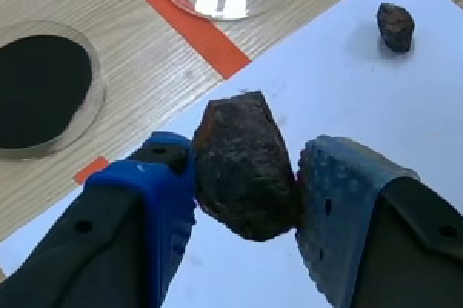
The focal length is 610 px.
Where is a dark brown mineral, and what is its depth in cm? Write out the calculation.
Position in the image: (394, 19)
Endpoints: (396, 5), (396, 51)
Size in pixels = 51 - 5 = 46 px
Physical size ≈ 2.5 cm
Depth = focal length × physical size / size in pixels = 610 × 2.5 / 46 = 33.2 cm
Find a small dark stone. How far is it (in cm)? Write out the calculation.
Position in the image: (246, 184)
Endpoints: (195, 183), (288, 155)
Size in pixels = √((288 - 195)² + (183 - 155)²) = 97 px
Physical size ≈ 2.3 cm
Depth = focal length × physical size / size in pixels = 610 × 2.3 / 97 = 14.5 cm
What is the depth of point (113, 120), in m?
0.344
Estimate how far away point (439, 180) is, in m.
0.310
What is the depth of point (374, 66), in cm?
34.4
